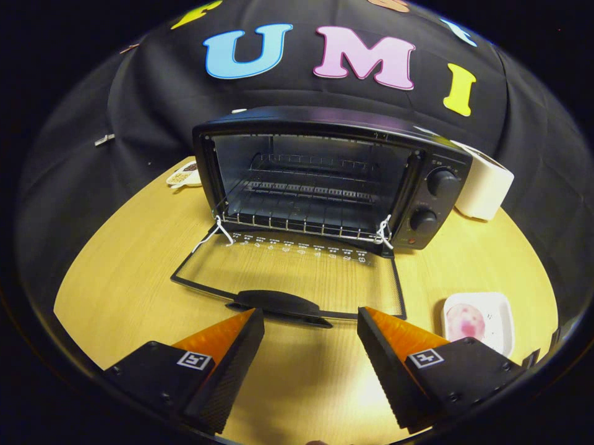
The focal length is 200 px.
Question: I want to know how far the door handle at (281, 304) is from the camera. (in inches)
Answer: The door handle at (281, 304) sits about 7.1 in away.

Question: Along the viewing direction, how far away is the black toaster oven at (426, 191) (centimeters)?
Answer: Looks like 19.6 cm.

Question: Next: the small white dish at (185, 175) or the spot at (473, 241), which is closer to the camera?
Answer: It's the spot at (473, 241).

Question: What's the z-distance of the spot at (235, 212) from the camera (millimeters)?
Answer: The depth is 273 mm.

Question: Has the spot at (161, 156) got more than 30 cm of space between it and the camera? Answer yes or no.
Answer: yes

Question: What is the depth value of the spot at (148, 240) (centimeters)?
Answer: Close to 28.9 cm.

